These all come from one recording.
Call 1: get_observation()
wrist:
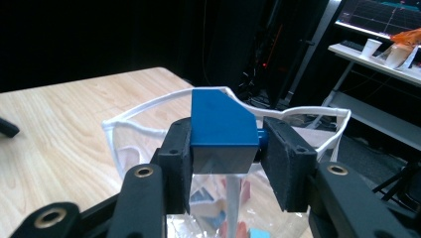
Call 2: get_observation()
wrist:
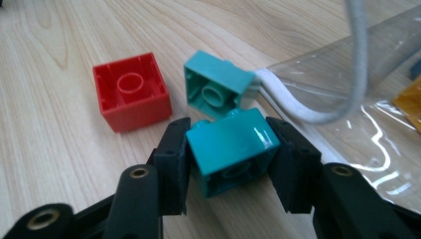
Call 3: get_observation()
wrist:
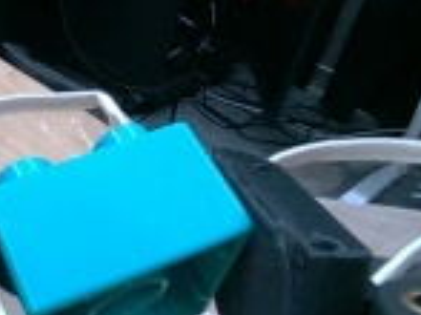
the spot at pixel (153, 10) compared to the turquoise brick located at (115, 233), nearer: the turquoise brick located at (115, 233)
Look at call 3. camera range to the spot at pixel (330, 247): 0.08 metres
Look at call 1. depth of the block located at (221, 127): 0.10 metres
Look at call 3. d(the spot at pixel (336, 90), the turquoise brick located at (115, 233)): 2.13 metres
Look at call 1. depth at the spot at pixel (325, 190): 0.06 metres
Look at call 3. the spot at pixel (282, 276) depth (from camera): 0.08 metres
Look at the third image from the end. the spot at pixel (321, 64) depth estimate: 1.79 metres
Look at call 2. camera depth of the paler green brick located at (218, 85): 0.10 metres
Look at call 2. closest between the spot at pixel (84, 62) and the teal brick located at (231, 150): the teal brick located at (231, 150)
